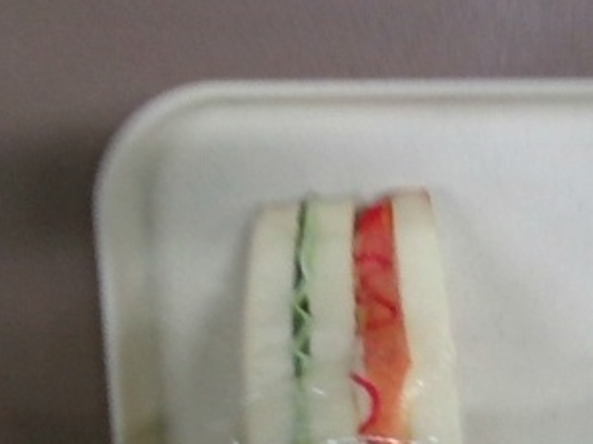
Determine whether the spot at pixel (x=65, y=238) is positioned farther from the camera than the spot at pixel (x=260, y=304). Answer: yes
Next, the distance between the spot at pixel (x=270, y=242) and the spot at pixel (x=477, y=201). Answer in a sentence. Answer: The direct distance between the spot at pixel (x=270, y=242) and the spot at pixel (x=477, y=201) works out to 0.063 m.
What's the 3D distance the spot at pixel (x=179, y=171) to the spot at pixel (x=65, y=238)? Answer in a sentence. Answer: The spot at pixel (x=179, y=171) and the spot at pixel (x=65, y=238) sit about 0.038 m from each other.
